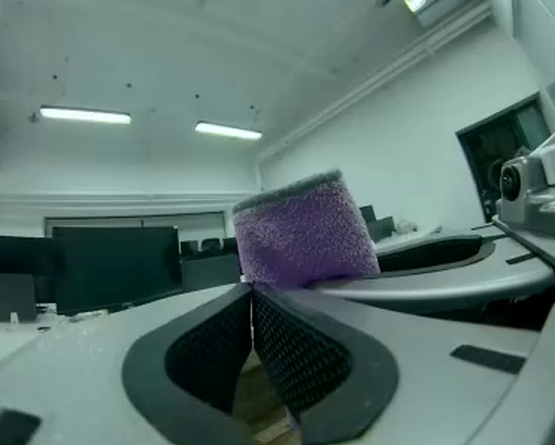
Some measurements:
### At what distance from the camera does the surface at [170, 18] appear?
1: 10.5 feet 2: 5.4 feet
2

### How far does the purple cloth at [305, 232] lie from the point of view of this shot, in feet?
0.4 feet

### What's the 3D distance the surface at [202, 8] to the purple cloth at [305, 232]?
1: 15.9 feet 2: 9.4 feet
2

